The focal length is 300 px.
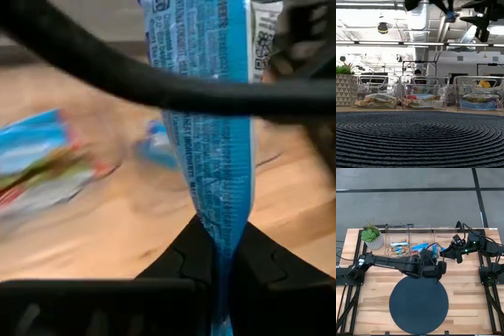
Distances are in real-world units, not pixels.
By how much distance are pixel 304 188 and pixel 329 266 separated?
0.116 meters

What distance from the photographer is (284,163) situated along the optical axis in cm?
46.0

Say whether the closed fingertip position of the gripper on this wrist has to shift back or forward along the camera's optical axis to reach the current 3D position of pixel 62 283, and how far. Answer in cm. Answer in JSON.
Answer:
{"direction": "back", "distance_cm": 7.1}

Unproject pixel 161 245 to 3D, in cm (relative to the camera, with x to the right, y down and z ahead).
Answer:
(-0.8, 9.1, 35.6)

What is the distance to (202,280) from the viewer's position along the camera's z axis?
0.059 meters

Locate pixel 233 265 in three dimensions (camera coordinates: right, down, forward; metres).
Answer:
(0.017, 0.025, 0.077)

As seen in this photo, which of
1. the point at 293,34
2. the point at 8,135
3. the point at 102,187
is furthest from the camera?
the point at 102,187

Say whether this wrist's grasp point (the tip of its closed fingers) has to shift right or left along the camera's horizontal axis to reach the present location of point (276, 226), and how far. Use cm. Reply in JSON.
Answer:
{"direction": "right", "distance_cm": 12.9}

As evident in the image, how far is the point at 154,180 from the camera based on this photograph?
39.3 cm

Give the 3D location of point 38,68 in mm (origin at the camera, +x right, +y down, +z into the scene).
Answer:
(-179, -138, 434)

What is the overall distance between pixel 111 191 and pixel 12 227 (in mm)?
110

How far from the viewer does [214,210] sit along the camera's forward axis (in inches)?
3.48

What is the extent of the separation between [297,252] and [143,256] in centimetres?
20.7

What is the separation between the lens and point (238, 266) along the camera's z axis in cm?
7.3

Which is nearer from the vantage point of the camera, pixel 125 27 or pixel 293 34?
pixel 293 34

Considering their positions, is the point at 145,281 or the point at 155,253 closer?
the point at 145,281

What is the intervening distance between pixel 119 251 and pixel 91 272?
0.036m

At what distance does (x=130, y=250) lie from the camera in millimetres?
346

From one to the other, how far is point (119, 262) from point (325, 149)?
37.1 cm

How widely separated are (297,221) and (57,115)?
348mm

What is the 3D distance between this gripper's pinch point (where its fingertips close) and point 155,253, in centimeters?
25.6

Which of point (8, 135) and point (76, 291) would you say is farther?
point (8, 135)

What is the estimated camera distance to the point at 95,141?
0.400 metres

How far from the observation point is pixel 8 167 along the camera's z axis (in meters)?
0.319

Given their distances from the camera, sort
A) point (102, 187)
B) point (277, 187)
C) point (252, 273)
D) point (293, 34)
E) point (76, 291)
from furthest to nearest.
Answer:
1. point (277, 187)
2. point (102, 187)
3. point (293, 34)
4. point (252, 273)
5. point (76, 291)

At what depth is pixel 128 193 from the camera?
377mm

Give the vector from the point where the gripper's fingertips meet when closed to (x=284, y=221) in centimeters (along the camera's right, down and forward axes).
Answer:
(14.5, 5.5, 30.1)
